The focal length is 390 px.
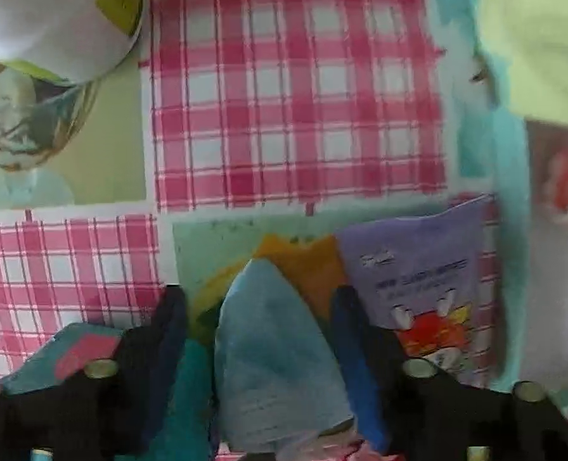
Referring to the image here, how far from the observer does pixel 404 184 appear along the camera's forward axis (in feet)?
0.519

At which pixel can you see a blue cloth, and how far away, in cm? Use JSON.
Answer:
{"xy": [276, 370], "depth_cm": 12.0}

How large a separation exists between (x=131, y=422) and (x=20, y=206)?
0.417 feet

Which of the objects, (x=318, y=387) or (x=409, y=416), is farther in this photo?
(x=318, y=387)

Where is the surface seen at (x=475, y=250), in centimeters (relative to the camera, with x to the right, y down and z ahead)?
(8.0, 1.0, 14.9)

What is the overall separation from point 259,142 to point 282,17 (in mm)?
54

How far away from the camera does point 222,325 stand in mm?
126

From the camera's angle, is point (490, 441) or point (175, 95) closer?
point (490, 441)

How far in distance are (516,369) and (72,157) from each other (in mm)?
217

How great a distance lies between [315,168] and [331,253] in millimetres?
36

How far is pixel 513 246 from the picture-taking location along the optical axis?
144 mm

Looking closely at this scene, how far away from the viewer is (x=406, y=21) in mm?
147

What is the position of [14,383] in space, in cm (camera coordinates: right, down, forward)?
(-8.6, 5.2, 9.7)

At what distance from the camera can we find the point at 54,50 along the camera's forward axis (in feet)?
0.308

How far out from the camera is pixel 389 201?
0.159m

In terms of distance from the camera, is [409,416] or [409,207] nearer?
[409,416]

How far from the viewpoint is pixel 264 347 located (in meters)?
0.122

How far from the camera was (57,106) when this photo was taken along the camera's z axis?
14.2 centimetres

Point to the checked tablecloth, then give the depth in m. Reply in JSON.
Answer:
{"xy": [295, 91], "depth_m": 0.149}
